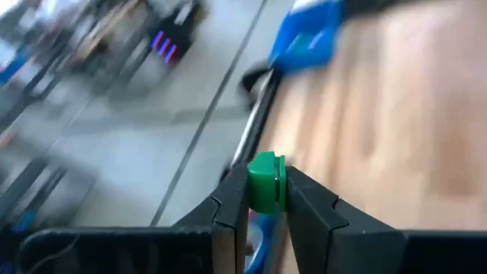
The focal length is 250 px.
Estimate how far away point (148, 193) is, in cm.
201.9
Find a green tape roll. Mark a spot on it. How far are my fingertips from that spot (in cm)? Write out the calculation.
Where the fingertips would meet: pixel (268, 182), depth ≈ 11.0 cm
Green tape roll: pixel (266, 183), depth ≈ 9.6 cm
Ahead = object depth - fingertip depth = 9.6 - 11.0 = -1.4 cm
Right of the fingertips ≈ -0.2 cm
Down from the fingertips ≈ -0.2 cm
Total distance = sqrt(ahead^2 + right^2 + down^2) = sqrt((-1.4)^2 + (-0.2)^2 + (-0.2)^2) = 1.4 cm
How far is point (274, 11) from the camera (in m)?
2.821
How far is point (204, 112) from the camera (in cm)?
231.3
